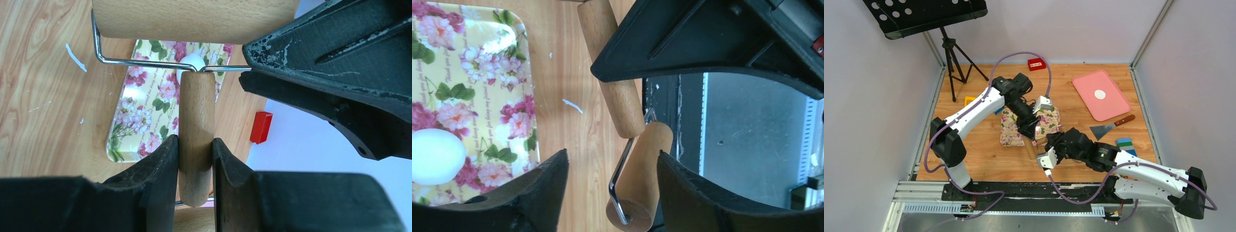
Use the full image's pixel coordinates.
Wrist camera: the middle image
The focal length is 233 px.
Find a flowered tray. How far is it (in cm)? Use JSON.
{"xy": [463, 77], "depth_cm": 25.8}
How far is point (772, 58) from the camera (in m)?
0.11
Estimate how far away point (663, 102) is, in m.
0.38
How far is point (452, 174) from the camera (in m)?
0.25
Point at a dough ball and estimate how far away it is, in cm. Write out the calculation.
Location: (430, 156)
Opposite edges: (418, 183), (443, 130)
Apparent size = sqrt((443 - 418)^2 + (183 - 130)^2) = 59 px
Real size: about 5.8 cm
Distance from the camera = focal length * real size / apparent size = 233 * 5.8 / 59 = 22.9 cm
